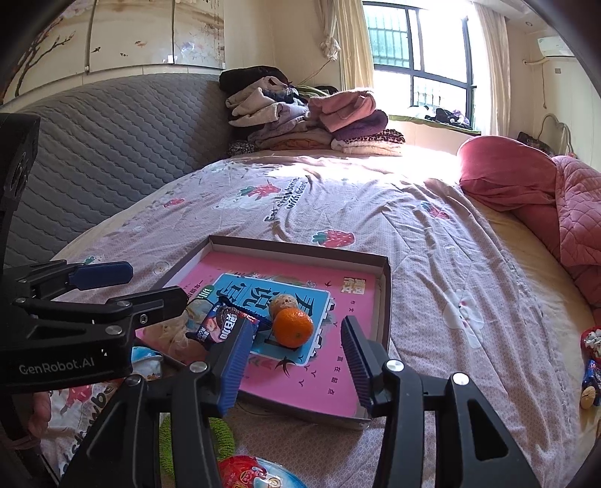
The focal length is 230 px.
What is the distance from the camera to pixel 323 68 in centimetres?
188.7

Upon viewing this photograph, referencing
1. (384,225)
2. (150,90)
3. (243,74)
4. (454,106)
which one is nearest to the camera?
(384,225)

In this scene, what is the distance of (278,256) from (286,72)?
273.8cm

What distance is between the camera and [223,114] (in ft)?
3.71

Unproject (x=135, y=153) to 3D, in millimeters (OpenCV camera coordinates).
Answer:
(-651, -438, 676)

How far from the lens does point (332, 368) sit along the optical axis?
0.21m

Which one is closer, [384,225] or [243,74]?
[384,225]

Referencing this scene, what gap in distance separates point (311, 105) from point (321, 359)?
1.24 m

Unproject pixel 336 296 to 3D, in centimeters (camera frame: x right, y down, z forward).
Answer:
(4.9, 4.4, 29.1)

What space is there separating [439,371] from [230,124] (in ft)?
4.65

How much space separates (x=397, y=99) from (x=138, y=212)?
3280mm

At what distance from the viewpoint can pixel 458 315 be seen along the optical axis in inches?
9.08

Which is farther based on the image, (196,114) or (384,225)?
(196,114)

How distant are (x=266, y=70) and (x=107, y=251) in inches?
53.13

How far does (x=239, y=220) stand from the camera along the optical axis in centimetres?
48.1

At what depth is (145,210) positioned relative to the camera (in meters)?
0.59

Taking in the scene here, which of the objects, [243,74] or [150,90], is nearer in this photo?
[150,90]

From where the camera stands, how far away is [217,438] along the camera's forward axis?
13.8 cm

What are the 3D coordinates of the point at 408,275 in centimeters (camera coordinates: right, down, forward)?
(16.3, 1.9, 31.6)

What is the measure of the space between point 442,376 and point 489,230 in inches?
15.00

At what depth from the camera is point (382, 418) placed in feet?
0.53

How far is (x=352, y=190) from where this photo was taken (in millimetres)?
568

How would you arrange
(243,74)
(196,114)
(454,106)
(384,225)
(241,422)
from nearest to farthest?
(241,422)
(384,225)
(196,114)
(243,74)
(454,106)
